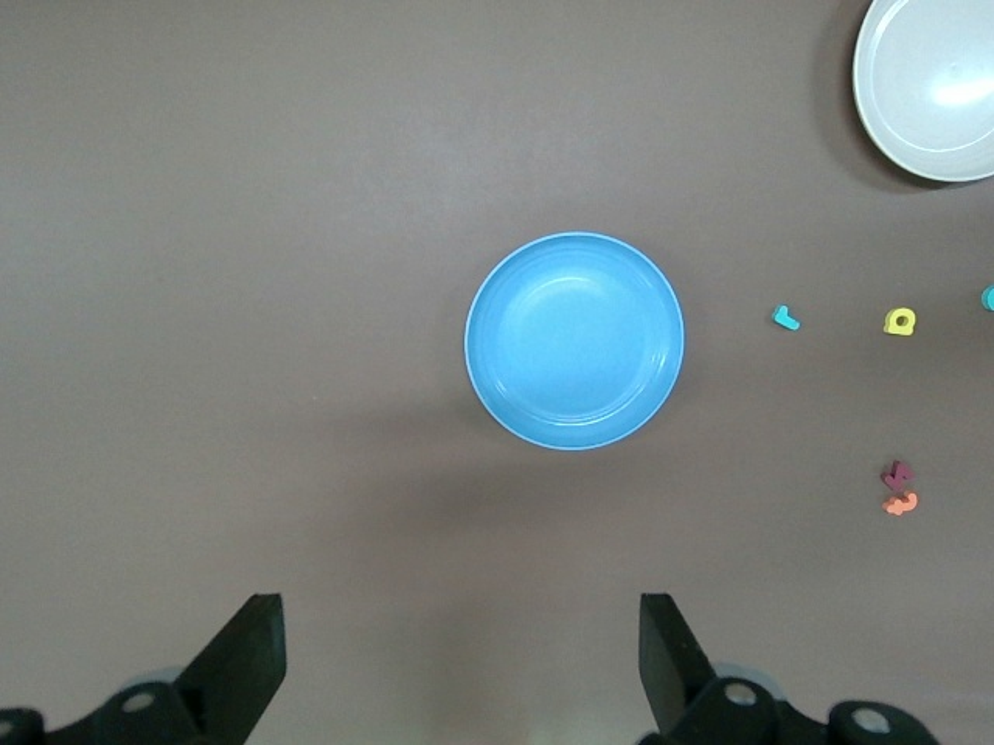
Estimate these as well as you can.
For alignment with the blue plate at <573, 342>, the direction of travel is right.
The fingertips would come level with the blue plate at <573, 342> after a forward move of 40 cm.
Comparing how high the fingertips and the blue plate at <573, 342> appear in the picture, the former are lower.
